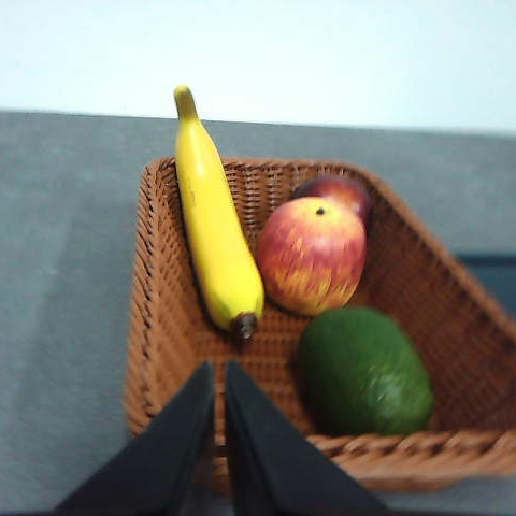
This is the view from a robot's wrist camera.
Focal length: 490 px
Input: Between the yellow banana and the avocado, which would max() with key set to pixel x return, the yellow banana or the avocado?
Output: The avocado.
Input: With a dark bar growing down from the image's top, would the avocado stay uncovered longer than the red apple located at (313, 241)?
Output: Yes.
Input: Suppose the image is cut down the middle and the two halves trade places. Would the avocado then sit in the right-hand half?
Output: No.
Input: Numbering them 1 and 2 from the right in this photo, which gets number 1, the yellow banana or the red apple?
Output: The red apple.
